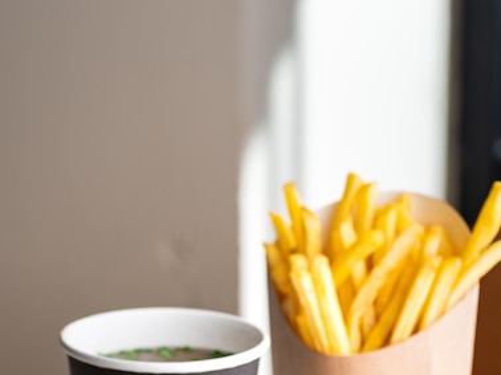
[request] How far from the camera would you say the cup rim at (145, 335) is (centimetres)? Just the number.
[reply] 73.3
[request] Quick one: depth of the spot at (456, 308) (centimetres)? Just the number.
[reply] 73.7
[request] Report the depth value at the spot at (444, 239). Answer in centimetres. Just the number.
[reply] 76.4
[request] Camera distance of the spot at (444, 223) (centimetres)? Just the number.
[reply] 77.3
